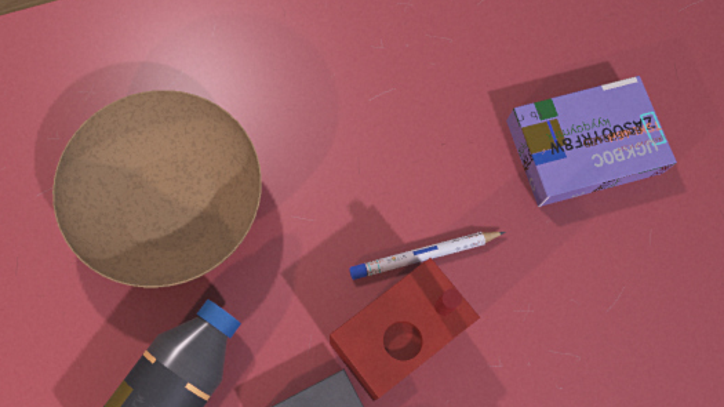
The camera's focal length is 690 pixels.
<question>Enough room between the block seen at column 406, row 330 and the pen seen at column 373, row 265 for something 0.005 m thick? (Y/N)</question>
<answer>Y</answer>
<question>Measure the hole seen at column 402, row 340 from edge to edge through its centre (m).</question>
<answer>0.027</answer>
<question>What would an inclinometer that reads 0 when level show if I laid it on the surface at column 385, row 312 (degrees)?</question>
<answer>0</answer>
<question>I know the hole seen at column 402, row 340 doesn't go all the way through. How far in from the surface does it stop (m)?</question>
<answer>0.009</answer>
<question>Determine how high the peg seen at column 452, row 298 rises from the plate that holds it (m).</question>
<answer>0.032</answer>
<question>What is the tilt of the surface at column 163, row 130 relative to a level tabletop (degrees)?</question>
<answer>42</answer>
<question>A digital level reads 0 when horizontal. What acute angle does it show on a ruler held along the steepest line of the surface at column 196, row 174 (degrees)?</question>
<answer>1</answer>
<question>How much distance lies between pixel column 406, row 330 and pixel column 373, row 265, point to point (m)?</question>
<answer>0.069</answer>
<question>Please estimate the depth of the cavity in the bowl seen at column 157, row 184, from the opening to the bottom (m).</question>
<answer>0.043</answer>
